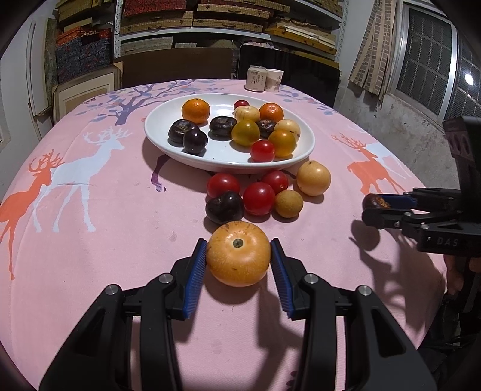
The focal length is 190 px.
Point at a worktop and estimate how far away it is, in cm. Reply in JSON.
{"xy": [120, 225], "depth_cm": 14.4}
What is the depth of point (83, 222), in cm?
13.5
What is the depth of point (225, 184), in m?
0.17
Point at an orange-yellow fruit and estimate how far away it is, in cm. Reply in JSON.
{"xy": [238, 254], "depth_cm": 10.4}
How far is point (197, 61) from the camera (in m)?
1.05
